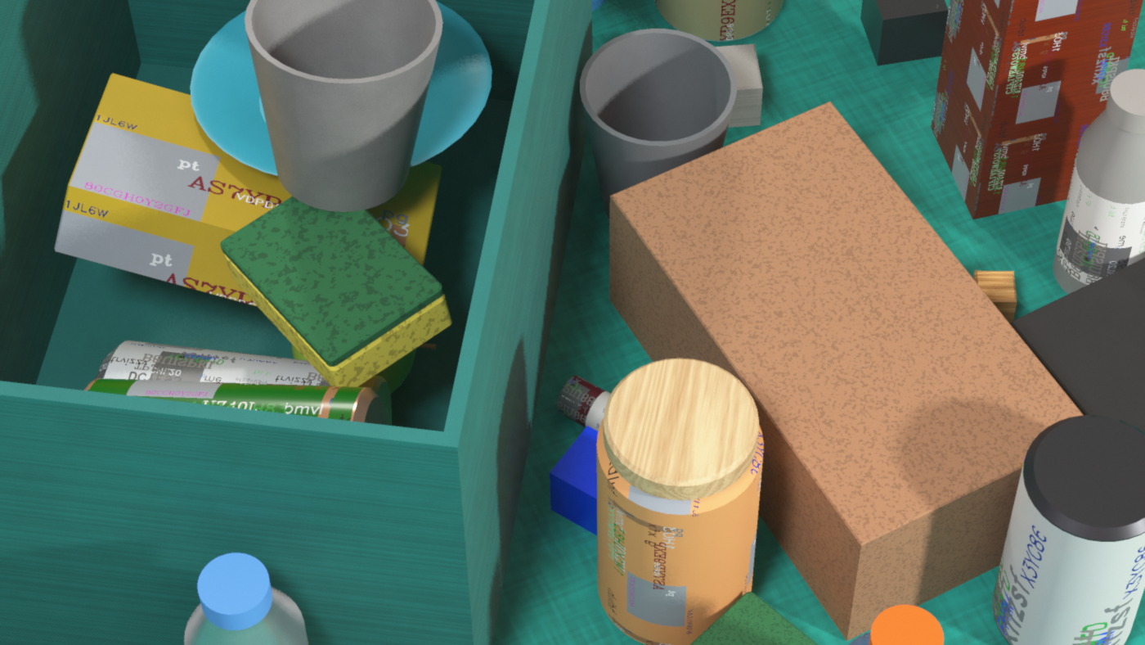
Query: Which is closer to where the photo was taken from, the sponge near (337, 288) or the cube near (904, 29)?
Result: the sponge
Query: Which is closer to where the photo was taken from, the spot at (689, 481) or the spot at (946, 0)?
Result: the spot at (689, 481)
Query: Work out how far the can near (1075, 537) is from the camera's viewpoint. (Unit: cm)
Result: 112.4 cm
Query: Would you say the jar near (676, 499) sits under 200 cm away from the camera?
Result: yes
Query: what's the real distance the cube near (904, 29) to the sponge near (337, 288)
(Unit: cm)
Result: 40.9 cm
Query: Guess how far the spot at (5, 425) is from the lens. (Unit: cm)
Result: 106.6 cm
Query: Could you estimate how far the spot at (370, 642) is from the camera, in cm?
Result: 116.9 cm
Query: distance from camera to the spot at (33, 54), in cm?
Result: 125.5 cm
